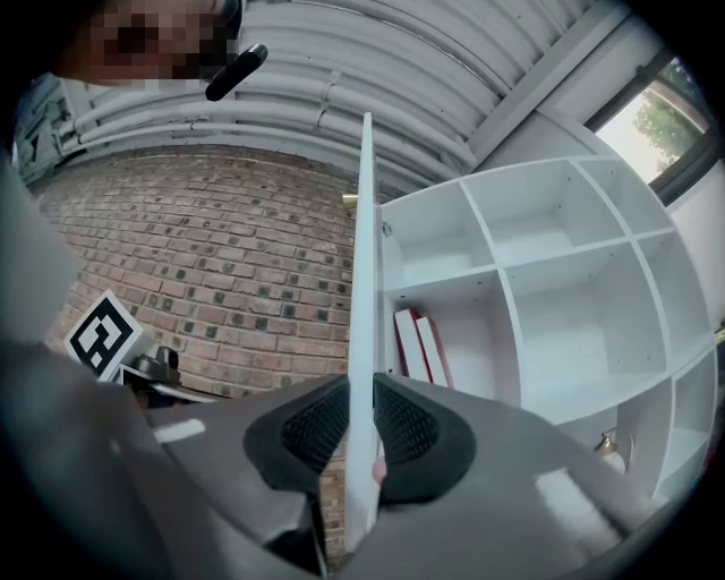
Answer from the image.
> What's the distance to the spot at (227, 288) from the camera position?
0.512 m
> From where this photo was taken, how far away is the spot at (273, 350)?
0.504 m
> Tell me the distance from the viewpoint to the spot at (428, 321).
0.429 m
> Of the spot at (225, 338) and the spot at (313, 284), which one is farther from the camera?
The spot at (313, 284)
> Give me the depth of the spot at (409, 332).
0.427 m
